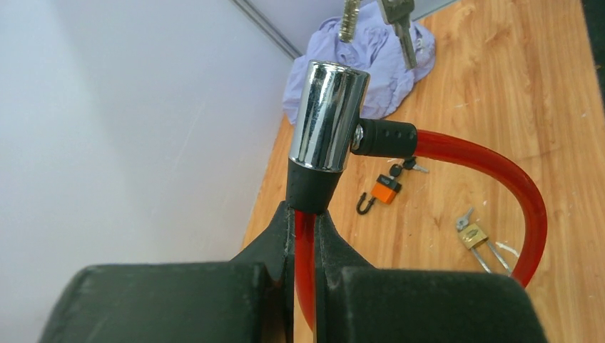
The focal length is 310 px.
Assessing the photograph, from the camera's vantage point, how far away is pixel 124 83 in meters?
0.644

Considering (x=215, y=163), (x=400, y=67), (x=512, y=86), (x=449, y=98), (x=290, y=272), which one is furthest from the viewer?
(x=215, y=163)

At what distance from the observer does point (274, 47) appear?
97.2 centimetres

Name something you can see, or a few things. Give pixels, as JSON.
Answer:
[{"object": "red cable", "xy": [499, 179]}]

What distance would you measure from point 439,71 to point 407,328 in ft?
2.180

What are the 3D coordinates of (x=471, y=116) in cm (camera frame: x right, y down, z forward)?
(27.2, -9.6, 51.0)

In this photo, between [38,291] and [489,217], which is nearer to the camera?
[489,217]

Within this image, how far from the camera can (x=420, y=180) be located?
0.519m

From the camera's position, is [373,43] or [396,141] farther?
[373,43]

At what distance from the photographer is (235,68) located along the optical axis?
0.854 m

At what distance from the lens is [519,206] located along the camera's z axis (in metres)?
0.400

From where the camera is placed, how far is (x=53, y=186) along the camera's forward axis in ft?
1.767

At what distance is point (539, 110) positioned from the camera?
1.439 feet

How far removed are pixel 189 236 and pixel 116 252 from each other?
148 millimetres

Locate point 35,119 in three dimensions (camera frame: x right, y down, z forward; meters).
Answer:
(-0.477, -0.096, 0.533)

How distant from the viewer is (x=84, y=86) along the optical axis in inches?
23.28

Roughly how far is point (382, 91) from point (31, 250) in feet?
2.261

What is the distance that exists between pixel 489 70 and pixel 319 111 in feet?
1.770
